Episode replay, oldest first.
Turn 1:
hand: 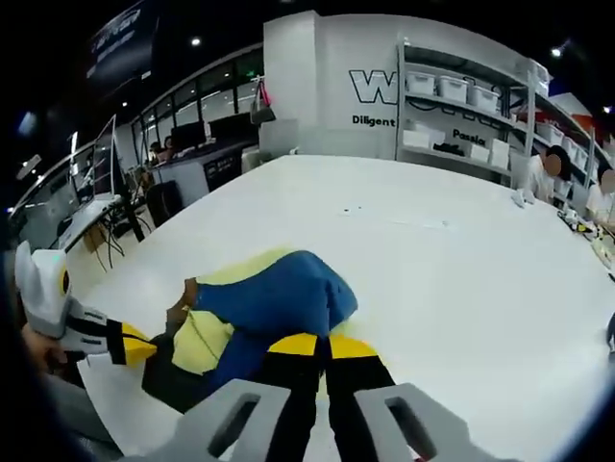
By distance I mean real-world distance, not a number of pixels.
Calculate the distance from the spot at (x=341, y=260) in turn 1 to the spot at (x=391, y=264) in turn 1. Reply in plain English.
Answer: As the crow flies, the spot at (x=341, y=260) in turn 1 to the spot at (x=391, y=264) in turn 1 is 64 mm.
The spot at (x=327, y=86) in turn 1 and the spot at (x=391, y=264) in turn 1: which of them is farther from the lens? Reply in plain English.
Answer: Between the spot at (x=327, y=86) in turn 1 and the spot at (x=391, y=264) in turn 1, the object deeper in the scene is the spot at (x=327, y=86) in turn 1.
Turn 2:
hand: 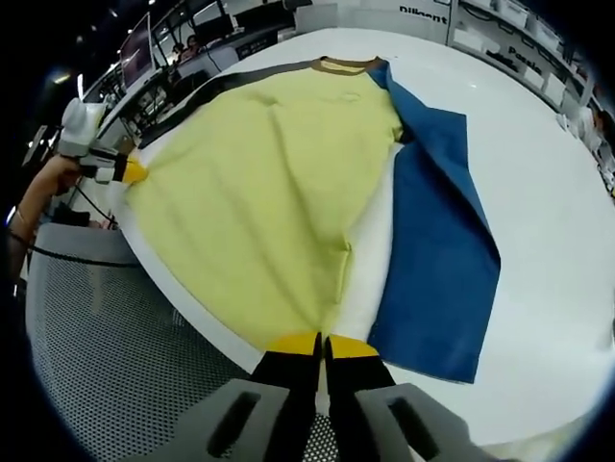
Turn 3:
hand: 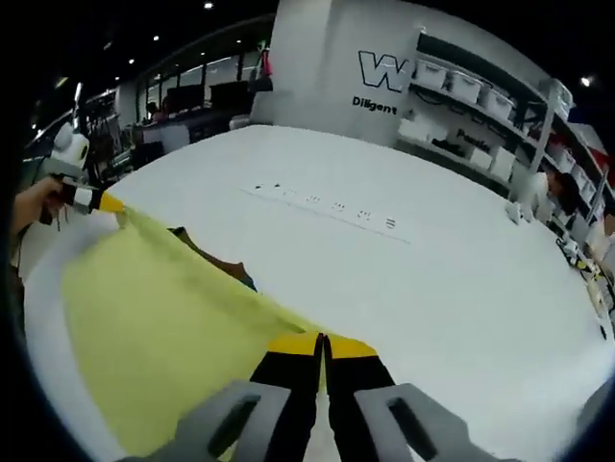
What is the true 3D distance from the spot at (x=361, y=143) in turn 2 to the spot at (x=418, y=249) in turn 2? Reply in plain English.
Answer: The direct distance between the spot at (x=361, y=143) in turn 2 and the spot at (x=418, y=249) in turn 2 works out to 109 mm.
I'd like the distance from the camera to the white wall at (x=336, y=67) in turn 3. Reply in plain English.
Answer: The image puts the white wall at (x=336, y=67) in turn 3 at a depth of 1719 mm.
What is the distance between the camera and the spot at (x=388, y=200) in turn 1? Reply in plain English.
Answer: The z-distance from the camera to the spot at (x=388, y=200) in turn 1 is 385 mm.
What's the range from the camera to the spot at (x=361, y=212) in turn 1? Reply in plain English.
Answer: From the lens, the spot at (x=361, y=212) in turn 1 is about 351 mm away.
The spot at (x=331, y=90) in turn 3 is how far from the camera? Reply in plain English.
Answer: The z-distance from the camera to the spot at (x=331, y=90) in turn 3 is 1912 mm.
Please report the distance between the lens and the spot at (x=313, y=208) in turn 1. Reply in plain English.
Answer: In camera coordinates, the spot at (x=313, y=208) in turn 1 has a depth of 383 mm.
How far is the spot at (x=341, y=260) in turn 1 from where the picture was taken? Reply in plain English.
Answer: In camera coordinates, the spot at (x=341, y=260) in turn 1 has a depth of 256 mm.
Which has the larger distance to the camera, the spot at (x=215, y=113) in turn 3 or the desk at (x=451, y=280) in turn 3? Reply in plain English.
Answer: Between the spot at (x=215, y=113) in turn 3 and the desk at (x=451, y=280) in turn 3, the one lying at greater depth is the spot at (x=215, y=113) in turn 3.
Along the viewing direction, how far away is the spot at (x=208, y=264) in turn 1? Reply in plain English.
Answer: The depth of the spot at (x=208, y=264) in turn 1 is 277 mm.
